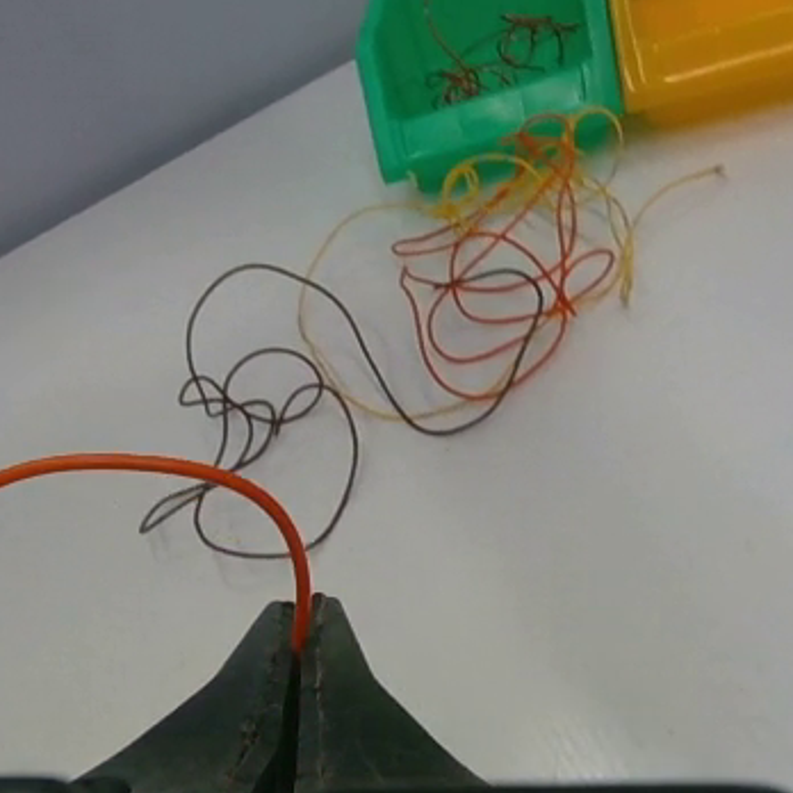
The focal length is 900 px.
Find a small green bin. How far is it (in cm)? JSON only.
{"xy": [427, 133], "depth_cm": 44.6}
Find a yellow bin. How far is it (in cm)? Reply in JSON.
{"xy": [725, 30], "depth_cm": 39.8}
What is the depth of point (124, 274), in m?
0.555
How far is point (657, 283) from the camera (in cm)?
37.3
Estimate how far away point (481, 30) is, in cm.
55.6
